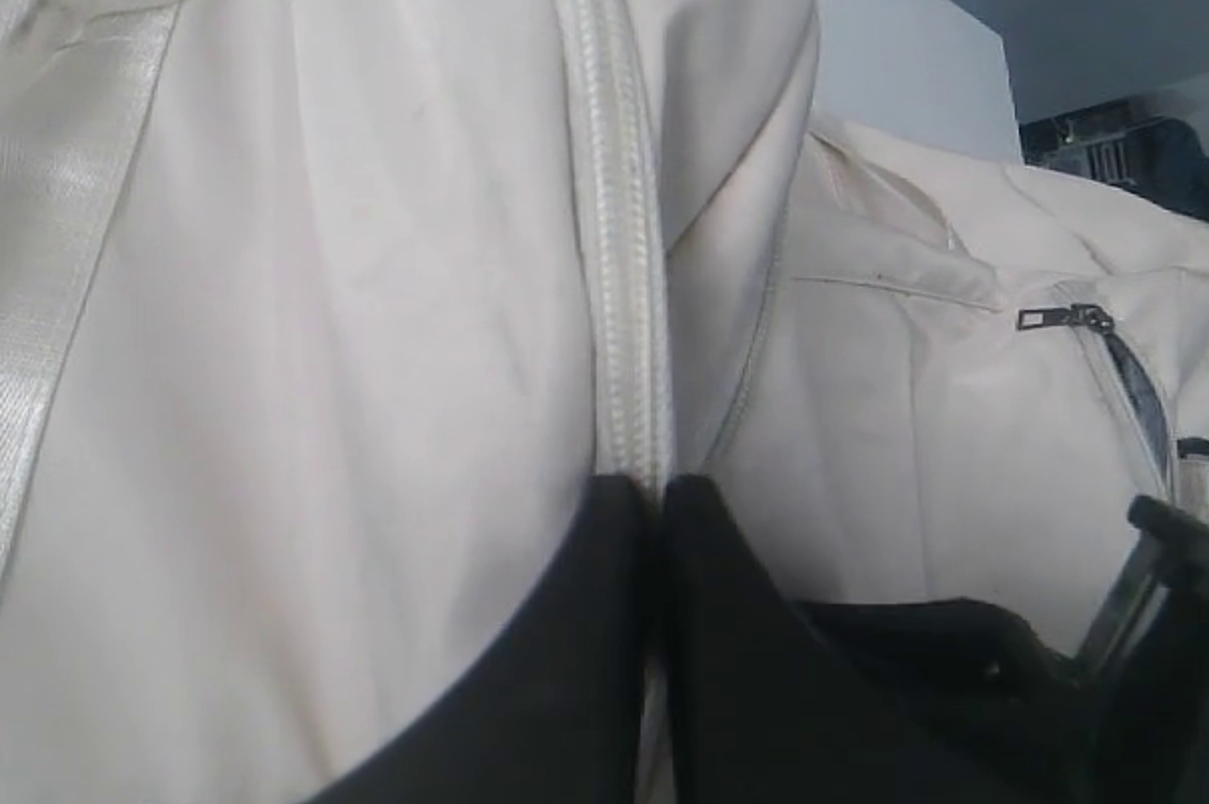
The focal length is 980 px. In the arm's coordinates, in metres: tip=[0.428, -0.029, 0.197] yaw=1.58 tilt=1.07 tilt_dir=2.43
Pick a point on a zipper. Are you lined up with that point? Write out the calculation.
Zipper: pixel (1117, 367)
Where the gripper would land if lowered straight down: (154, 592)
Gap right in the picture ~ 0.314 m
Gap up in the picture ~ 0.098 m
Picture right, in the arm's axes = (cos(yaw), sin(yaw)) = (cos(1.58), sin(1.58)) = (-0.009, 1.000)
Picture up, in the arm's axes = (-sin(yaw), cos(yaw)) = (-1.000, -0.009)
Move = gap right * picture right + gap up * picture up = 0.314 * (-0.009, 1.000) + 0.098 * (-1.000, -0.009) = (-0.101, 0.313) m
Goal = tip + move = (0.428, -0.029) + (-0.101, 0.313) = (0.327, 0.284) m
Length of the move = sqrt((-0.101)**2 + 0.313**2) = 0.329 m
Lined up (within 0.02 m)? 0.329 >= 0.02, so no
